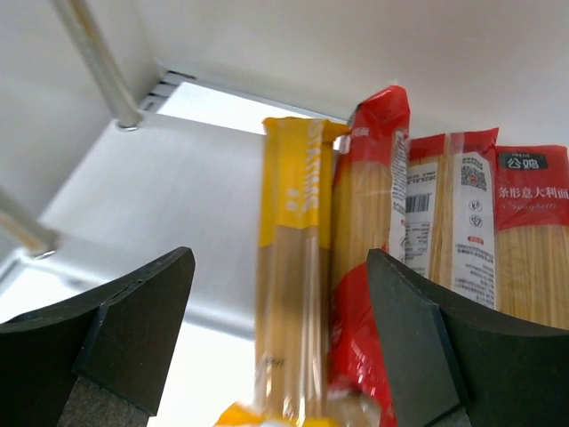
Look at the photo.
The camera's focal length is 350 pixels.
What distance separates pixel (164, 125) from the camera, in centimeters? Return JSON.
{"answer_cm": 38.3}

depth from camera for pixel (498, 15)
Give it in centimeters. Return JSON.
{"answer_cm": 33.4}

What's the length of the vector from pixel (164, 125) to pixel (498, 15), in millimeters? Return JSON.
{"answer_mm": 356}

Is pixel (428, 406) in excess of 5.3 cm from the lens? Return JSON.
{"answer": true}

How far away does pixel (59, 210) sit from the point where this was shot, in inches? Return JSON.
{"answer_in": 12.8}

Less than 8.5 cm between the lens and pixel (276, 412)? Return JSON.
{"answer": false}

